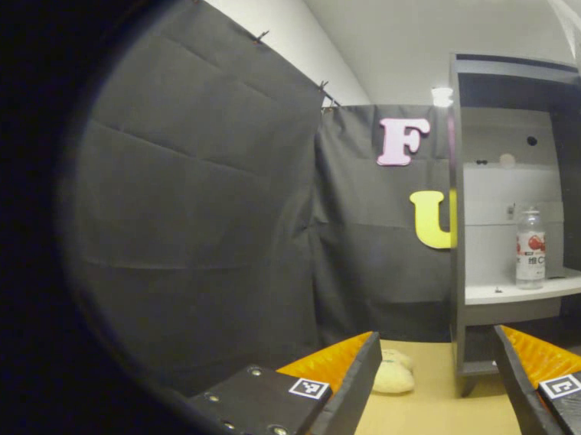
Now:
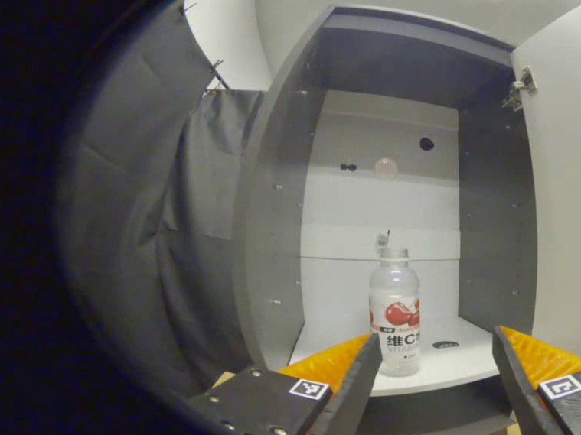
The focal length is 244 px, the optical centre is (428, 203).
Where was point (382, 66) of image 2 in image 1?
[493, 91]
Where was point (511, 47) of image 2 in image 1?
[576, 69]
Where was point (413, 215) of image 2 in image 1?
[530, 191]
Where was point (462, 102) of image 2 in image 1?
[551, 106]
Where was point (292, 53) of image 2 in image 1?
[452, 99]
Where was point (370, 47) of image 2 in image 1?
[486, 81]
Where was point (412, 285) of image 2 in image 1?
[542, 226]
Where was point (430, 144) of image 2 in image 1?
[534, 141]
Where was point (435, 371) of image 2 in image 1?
[552, 286]
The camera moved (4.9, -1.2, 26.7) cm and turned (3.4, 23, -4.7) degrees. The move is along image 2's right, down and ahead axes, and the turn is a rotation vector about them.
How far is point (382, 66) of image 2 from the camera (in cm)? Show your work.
Same point in image 1: (493, 91)
Lens distortion: too large to triangulate
Estimated depth ≈ 42.5 cm
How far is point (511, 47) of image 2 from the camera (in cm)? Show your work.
Same point in image 1: (576, 69)
Lens distortion: too large to triangulate
Estimated depth ≈ 38.2 cm
